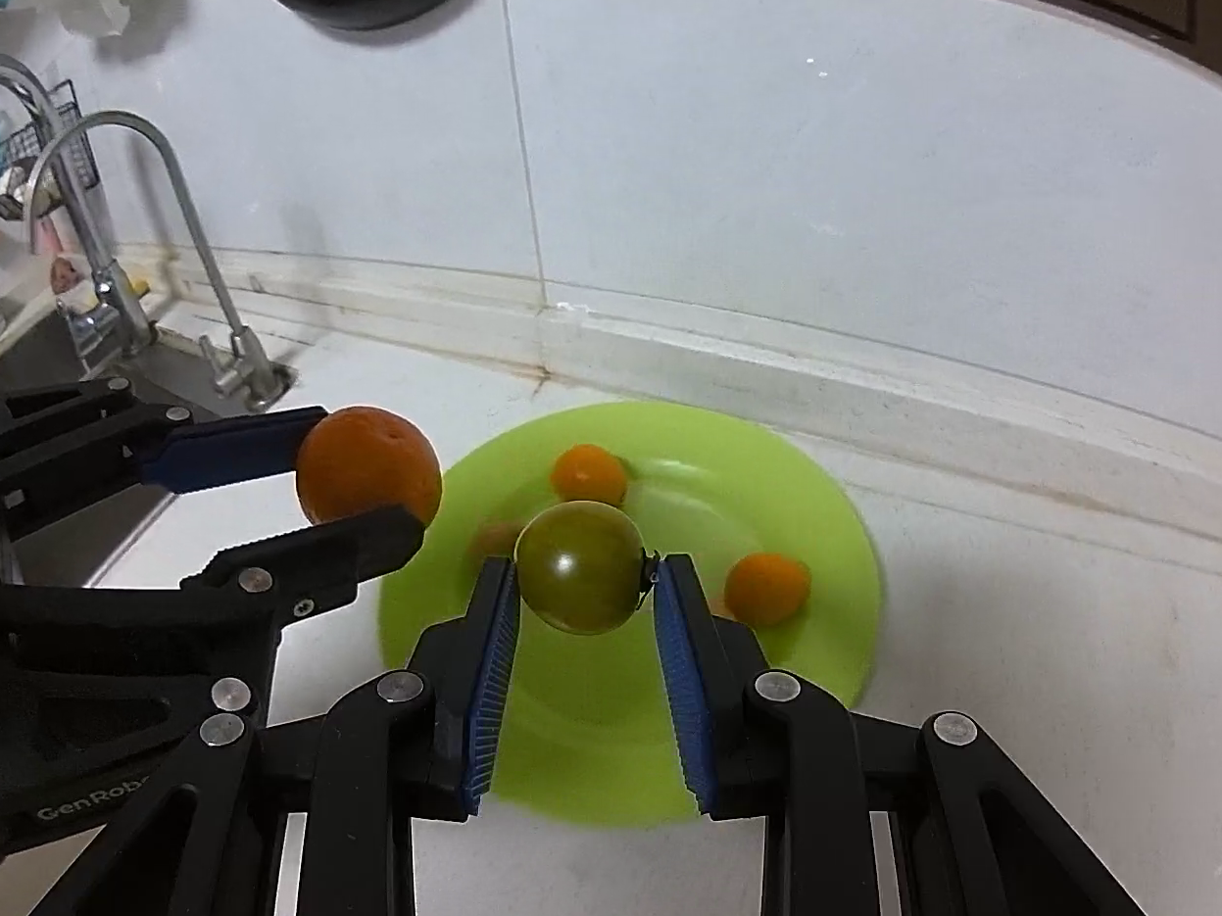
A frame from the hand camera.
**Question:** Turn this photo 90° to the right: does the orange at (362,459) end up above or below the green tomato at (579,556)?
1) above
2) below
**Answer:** 1

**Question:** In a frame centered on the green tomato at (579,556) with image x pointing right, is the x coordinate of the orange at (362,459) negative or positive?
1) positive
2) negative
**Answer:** 2

